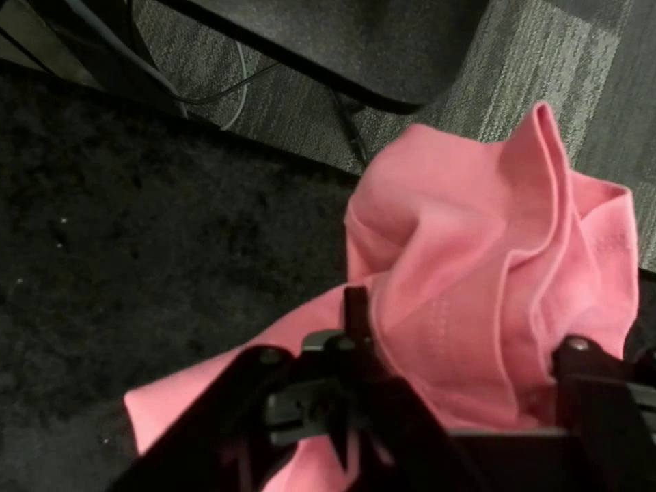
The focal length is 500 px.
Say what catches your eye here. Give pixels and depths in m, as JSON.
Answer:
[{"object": "dark panel", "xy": [368, 40], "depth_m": 0.172}, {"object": "bunched folds", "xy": [503, 313], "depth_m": 0.128}, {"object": "crumpled pink cloth", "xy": [470, 265], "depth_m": 0.140}, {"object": "desk", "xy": [74, 274], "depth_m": 0.173}]

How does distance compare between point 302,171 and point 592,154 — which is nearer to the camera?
point 302,171

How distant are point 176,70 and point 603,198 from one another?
3.184ft

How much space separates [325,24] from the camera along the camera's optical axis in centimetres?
17.0

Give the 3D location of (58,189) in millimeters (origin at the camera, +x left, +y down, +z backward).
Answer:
(91, -19, -173)

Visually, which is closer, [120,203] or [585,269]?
[585,269]

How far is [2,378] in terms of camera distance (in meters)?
0.169

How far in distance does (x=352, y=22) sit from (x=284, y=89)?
34.95 inches

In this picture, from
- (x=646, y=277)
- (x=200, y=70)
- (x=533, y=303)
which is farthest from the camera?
(x=200, y=70)

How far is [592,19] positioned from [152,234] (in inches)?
51.28

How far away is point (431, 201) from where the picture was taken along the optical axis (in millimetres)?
151

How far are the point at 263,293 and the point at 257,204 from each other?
3.3 cm

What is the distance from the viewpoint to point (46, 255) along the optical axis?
0.172 m

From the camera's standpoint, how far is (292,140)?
40.27 inches

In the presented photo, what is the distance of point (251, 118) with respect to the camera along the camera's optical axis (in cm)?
101.0

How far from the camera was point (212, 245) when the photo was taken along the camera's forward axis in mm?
181

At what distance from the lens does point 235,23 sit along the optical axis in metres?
0.165

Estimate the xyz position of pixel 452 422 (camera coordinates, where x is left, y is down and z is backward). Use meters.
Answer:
(-0.033, 0.047, -0.133)
